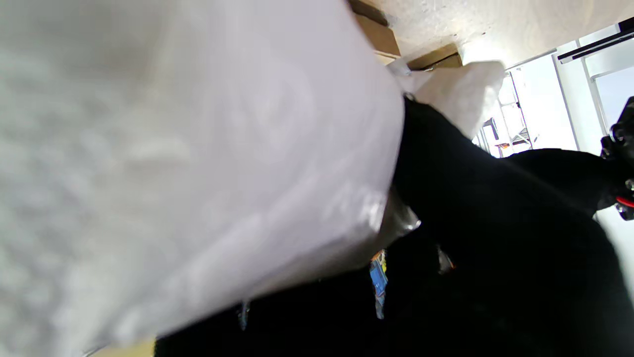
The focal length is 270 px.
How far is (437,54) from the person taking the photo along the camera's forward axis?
0.440 m

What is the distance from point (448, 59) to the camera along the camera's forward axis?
48.1 cm

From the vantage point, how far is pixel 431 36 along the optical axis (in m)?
0.349

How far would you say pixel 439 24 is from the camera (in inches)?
12.36

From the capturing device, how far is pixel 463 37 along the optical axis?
39.7 cm
